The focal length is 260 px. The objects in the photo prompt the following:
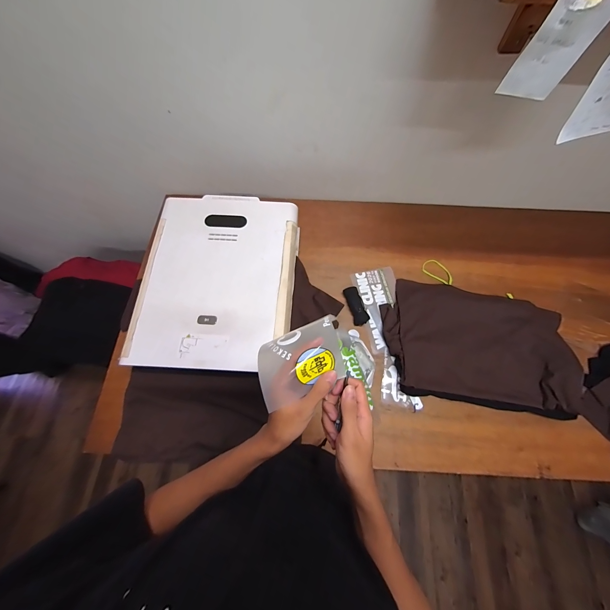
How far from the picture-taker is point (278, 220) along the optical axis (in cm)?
75.5

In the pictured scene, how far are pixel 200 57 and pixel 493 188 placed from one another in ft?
3.390

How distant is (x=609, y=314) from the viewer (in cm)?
85.4

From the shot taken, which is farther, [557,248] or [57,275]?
[57,275]

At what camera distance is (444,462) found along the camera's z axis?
70.7 cm

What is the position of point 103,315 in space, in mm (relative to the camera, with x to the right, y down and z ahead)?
(-1119, 61, 1437)

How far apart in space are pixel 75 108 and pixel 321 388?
1.400 m

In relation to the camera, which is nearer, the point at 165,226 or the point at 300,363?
the point at 300,363

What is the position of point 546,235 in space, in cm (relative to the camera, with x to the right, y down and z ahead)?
(90.3, -26.1, 96.4)

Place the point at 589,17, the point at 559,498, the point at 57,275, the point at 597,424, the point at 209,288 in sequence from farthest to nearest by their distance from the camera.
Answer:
the point at 559,498, the point at 57,275, the point at 597,424, the point at 209,288, the point at 589,17

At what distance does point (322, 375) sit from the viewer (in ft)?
1.108

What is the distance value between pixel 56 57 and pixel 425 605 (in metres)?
1.589

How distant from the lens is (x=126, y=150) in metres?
1.265

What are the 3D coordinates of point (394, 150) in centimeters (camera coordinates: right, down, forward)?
(31.8, -55.3, 92.3)

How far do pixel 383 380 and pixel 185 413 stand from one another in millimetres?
567

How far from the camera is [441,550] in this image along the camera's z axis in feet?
4.206

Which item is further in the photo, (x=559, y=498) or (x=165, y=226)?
(x=559, y=498)

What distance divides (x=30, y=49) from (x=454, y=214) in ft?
4.916

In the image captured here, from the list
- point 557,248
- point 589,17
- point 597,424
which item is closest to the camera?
point 589,17

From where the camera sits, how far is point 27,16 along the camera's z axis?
0.746 m

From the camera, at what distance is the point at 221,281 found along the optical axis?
2.241 ft

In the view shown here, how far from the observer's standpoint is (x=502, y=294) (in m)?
0.868

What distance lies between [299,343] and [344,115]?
807mm
